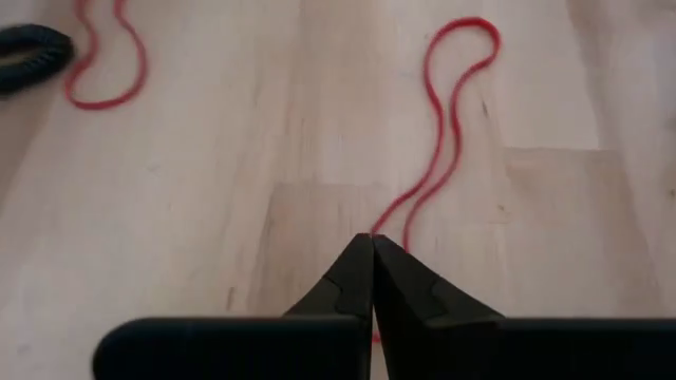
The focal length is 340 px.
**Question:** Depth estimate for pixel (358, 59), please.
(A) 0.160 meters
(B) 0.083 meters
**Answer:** (A)

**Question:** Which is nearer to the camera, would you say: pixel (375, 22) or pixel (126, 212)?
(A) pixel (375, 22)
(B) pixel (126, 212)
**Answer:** (B)

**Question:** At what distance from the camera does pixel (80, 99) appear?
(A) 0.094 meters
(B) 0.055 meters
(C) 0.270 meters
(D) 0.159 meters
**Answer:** (D)

